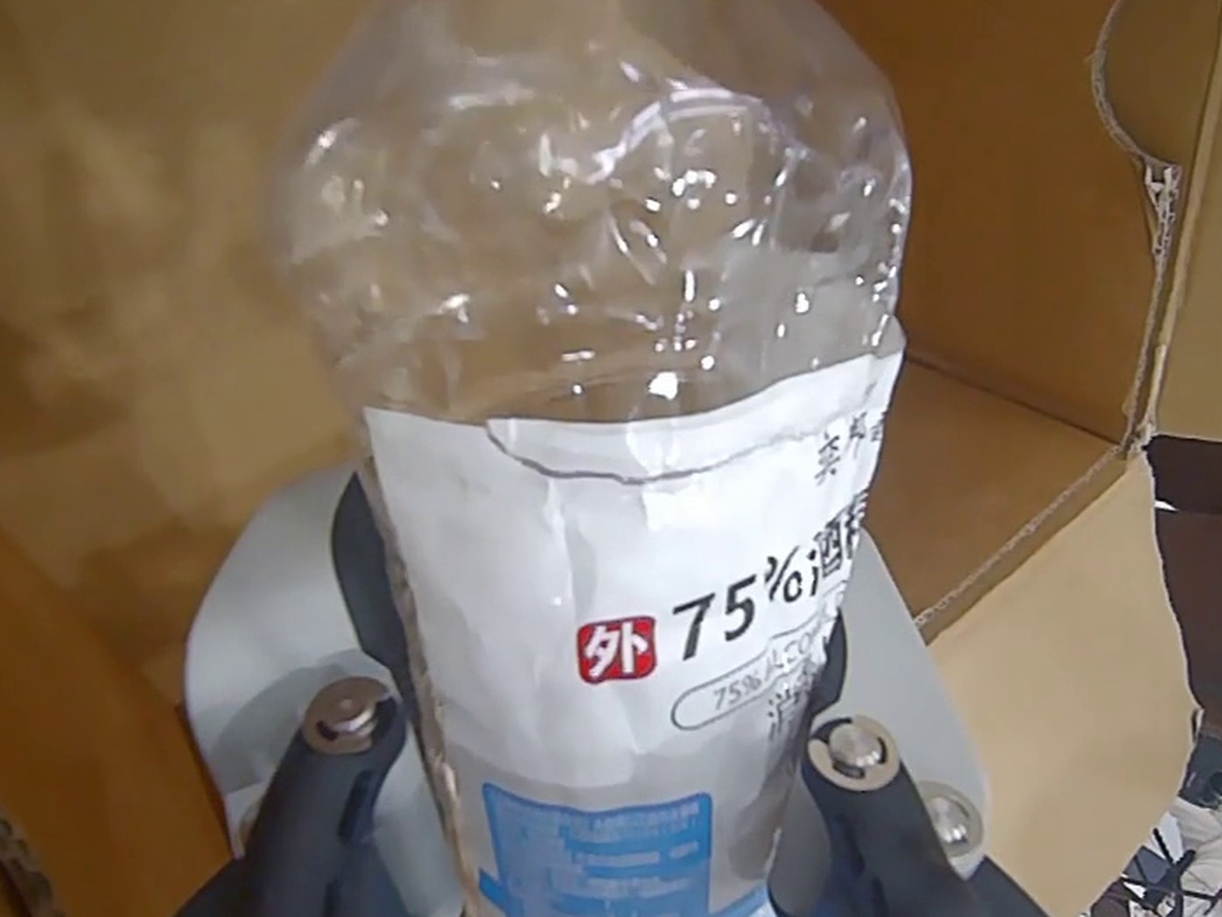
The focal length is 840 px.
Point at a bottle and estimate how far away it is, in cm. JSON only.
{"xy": [595, 193], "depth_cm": 6.5}
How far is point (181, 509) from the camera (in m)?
0.251
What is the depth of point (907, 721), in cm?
9.8
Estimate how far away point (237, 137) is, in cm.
21.6
